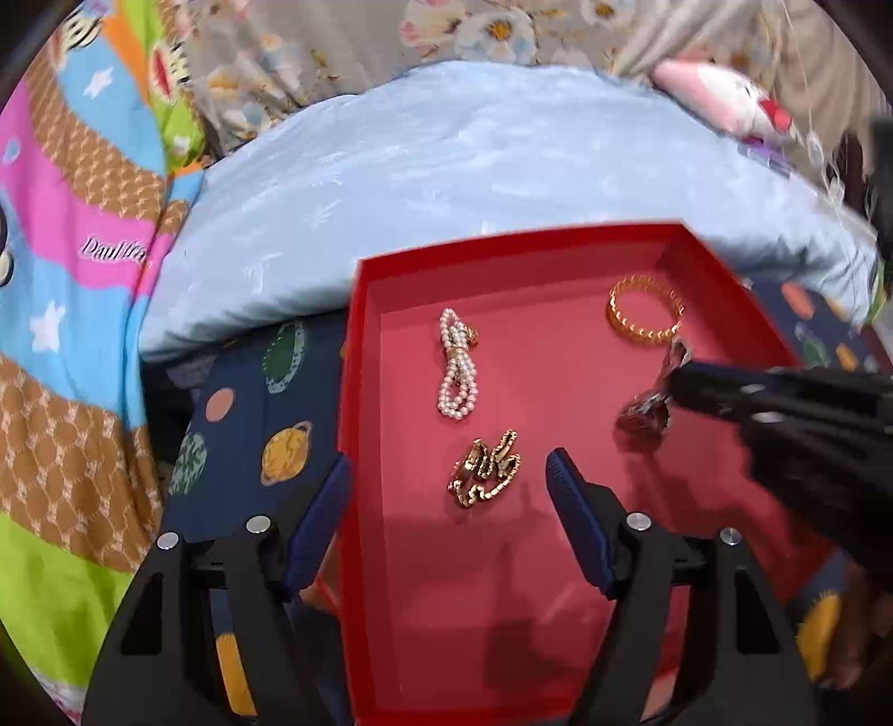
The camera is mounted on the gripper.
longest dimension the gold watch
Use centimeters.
4.5 centimeters or so.
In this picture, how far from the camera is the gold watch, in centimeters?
It's 15.2 centimeters away.
